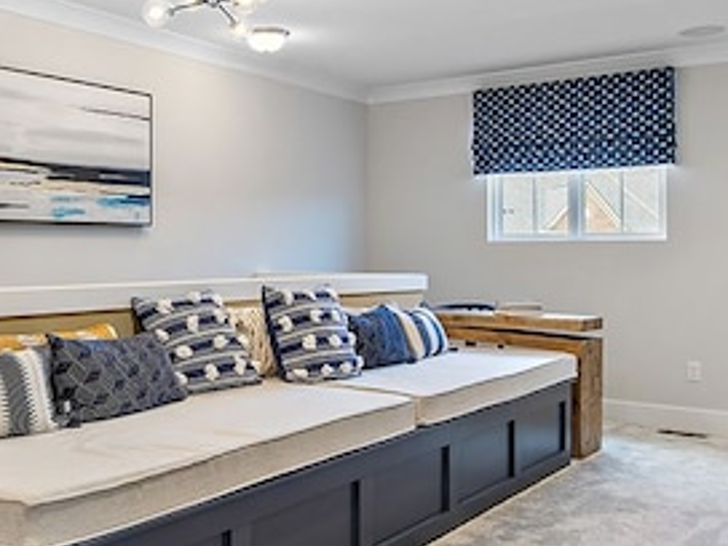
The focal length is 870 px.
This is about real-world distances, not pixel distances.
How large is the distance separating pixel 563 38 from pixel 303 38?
158 centimetres

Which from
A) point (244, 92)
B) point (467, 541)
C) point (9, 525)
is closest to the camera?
point (9, 525)

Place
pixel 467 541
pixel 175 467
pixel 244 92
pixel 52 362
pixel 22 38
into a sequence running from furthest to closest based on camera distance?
pixel 244 92, pixel 22 38, pixel 467 541, pixel 52 362, pixel 175 467

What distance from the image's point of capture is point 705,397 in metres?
5.97

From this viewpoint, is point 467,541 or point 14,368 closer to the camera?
point 14,368

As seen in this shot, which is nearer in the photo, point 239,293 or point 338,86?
point 239,293

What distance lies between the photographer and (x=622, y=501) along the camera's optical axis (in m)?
4.23

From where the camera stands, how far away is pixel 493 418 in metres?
3.99

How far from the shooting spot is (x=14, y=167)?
4.11m

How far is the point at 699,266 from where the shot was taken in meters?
5.99

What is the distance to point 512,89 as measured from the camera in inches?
255

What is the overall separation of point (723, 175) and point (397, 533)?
3.70 meters

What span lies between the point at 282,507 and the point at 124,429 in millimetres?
534

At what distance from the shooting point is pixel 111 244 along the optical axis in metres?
4.75

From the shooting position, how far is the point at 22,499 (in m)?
1.85

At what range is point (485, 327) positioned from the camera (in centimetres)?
545

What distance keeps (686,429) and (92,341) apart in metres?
4.35

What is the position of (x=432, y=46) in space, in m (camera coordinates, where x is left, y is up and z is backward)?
(-0.40, 1.46, -5.75)

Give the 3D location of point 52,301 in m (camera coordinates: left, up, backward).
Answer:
(1.11, -0.10, -2.95)

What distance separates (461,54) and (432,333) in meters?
2.24

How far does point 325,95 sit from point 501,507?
12.0 feet

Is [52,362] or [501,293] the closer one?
[52,362]

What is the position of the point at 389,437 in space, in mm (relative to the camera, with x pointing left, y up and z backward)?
(-74, -593, -3213)
